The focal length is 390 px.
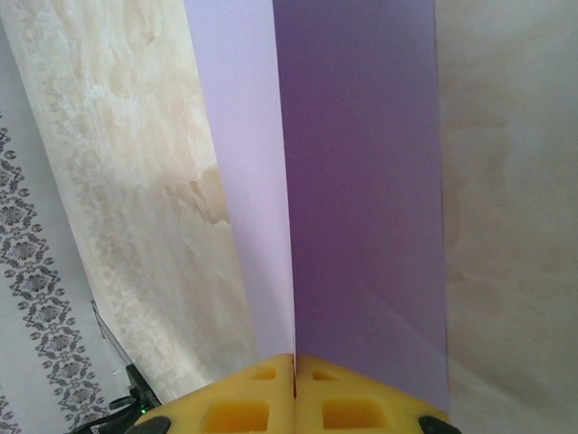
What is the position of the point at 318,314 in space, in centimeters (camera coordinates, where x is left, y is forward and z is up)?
(-0.7, 9.4, -2.4)

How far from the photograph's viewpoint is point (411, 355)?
0.095 m

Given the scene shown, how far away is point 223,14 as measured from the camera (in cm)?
12.3

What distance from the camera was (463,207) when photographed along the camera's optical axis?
8.2 cm

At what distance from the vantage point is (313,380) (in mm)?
76

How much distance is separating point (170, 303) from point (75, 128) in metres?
0.198

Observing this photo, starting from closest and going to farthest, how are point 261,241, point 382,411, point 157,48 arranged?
point 382,411
point 261,241
point 157,48

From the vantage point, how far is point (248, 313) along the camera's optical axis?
0.182 m

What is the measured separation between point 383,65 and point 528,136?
2.9 centimetres

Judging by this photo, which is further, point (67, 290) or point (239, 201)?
point (67, 290)

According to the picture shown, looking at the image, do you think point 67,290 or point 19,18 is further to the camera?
point 67,290

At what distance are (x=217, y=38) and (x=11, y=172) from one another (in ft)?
2.012

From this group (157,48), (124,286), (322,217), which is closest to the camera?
(322,217)

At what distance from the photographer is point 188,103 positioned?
6.56 inches

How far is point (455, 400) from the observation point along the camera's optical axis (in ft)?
0.322

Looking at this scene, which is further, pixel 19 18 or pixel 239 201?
pixel 19 18

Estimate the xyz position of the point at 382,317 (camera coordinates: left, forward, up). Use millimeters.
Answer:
(-23, 93, -24)

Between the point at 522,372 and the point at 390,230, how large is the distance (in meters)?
0.041

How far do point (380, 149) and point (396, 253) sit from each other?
0.024 meters

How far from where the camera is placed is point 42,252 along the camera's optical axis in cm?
63.3

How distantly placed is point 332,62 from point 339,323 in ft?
0.194

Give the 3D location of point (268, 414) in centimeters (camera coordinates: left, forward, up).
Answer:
(0.3, 6.5, -3.3)

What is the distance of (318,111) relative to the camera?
0.082 meters
